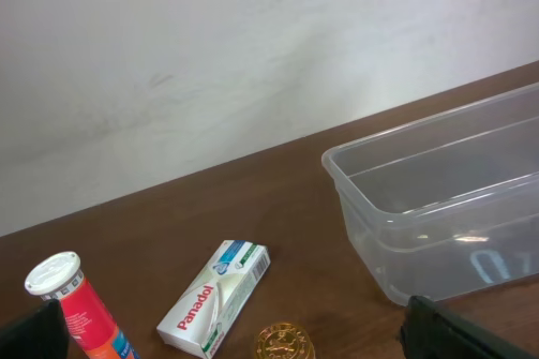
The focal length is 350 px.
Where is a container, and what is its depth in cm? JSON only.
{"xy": [457, 183], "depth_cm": 35.6}
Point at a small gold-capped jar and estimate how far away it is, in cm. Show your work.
Pixel: (283, 347)
Endpoints: (254, 354), (314, 354)
Size in pixels = 314 - 254 = 60 px
Real size ≈ 3.7 cm
Distance from the camera = focal length × real size / size in pixels = 350 × 3.7 / 60 = 21.6 cm
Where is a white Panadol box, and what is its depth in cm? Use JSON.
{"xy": [195, 326], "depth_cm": 28.7}
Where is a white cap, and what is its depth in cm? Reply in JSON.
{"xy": [51, 273], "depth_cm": 20.2}
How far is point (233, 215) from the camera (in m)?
0.467
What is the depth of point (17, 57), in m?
0.508
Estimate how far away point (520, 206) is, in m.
0.227
